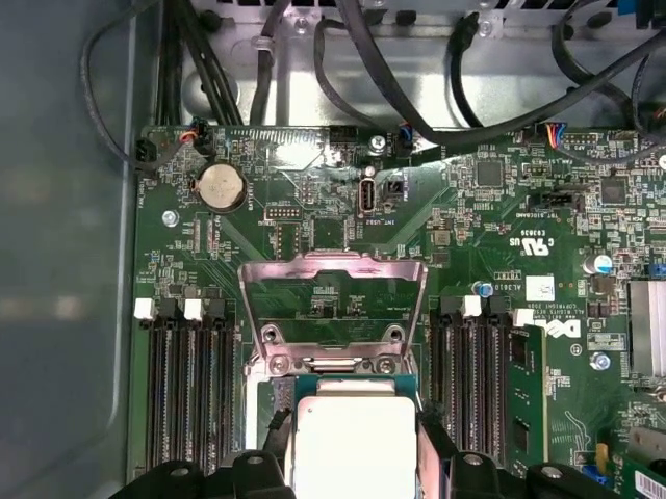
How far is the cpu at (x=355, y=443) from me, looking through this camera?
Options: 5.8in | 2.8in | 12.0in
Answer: 5.8in
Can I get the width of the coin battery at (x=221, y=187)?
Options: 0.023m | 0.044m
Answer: 0.023m
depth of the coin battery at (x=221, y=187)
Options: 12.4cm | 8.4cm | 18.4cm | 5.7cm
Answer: 18.4cm
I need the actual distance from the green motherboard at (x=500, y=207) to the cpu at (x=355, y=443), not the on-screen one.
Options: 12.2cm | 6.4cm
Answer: 12.2cm
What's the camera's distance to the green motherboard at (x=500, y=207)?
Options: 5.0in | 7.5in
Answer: 7.5in
